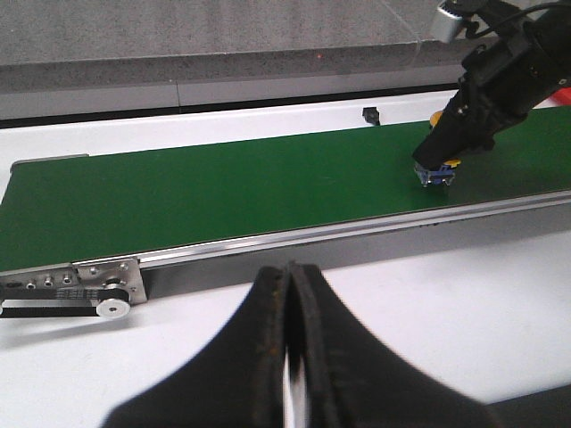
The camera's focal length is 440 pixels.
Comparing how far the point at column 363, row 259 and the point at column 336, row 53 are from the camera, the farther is the point at column 336, row 53.
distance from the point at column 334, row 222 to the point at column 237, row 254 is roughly 0.098 meters
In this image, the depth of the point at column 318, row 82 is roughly 0.692 meters.
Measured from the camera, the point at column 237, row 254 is 0.418 meters away.
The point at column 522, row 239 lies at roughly 0.506 meters from the camera.
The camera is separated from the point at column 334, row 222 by 0.423 meters.
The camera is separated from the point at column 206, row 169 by 0.475 meters.
